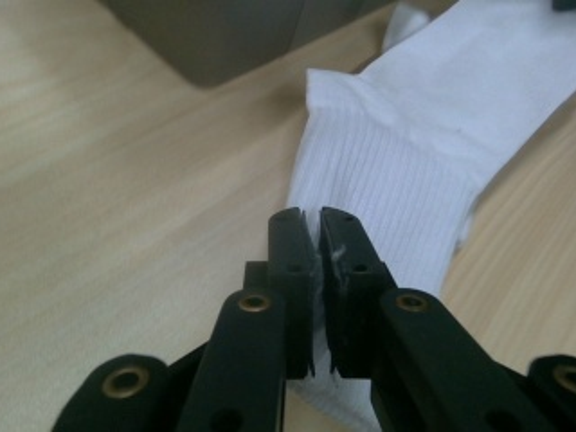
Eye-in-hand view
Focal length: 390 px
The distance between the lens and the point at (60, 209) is 0.14 m.
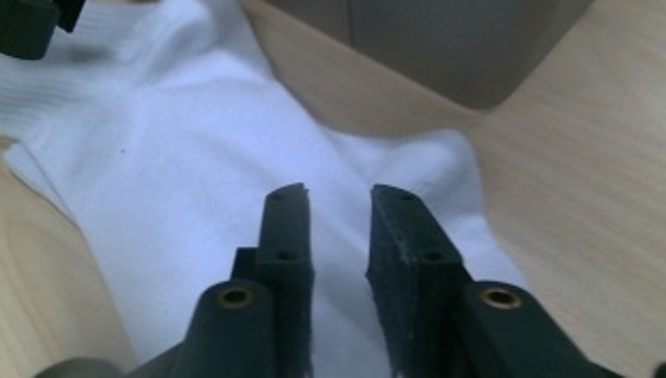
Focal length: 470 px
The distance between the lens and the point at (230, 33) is 0.17 m.
